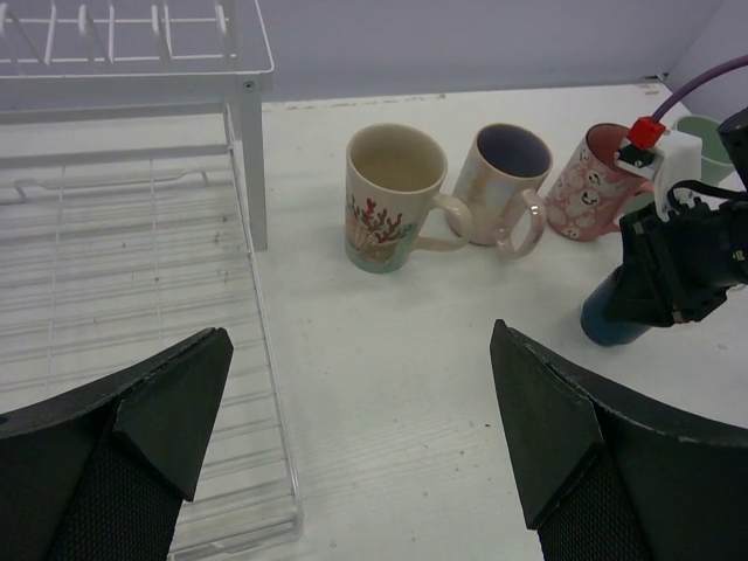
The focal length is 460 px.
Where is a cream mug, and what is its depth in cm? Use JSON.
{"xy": [395, 164], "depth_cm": 45.0}
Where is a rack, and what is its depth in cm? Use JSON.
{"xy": [133, 227], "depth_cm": 49.1}
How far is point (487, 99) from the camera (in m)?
0.709
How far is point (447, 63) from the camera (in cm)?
70.4
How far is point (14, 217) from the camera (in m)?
0.475
